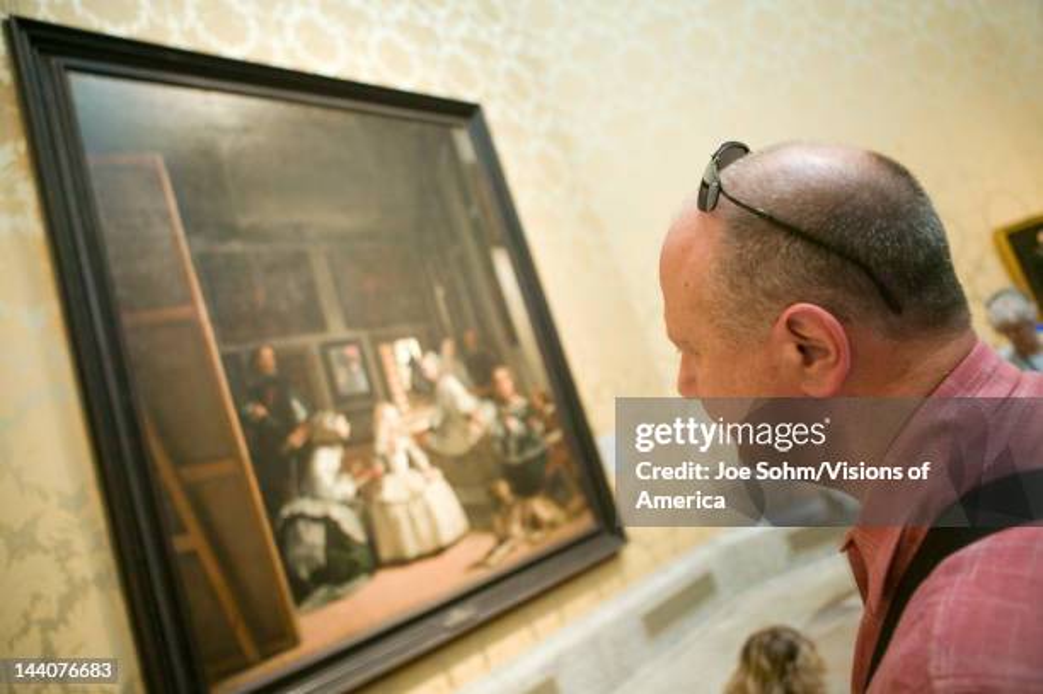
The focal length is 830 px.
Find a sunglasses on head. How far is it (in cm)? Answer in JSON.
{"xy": [720, 191], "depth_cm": 47.9}
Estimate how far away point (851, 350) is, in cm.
44.7
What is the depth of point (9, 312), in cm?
71.0
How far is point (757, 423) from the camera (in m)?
0.503
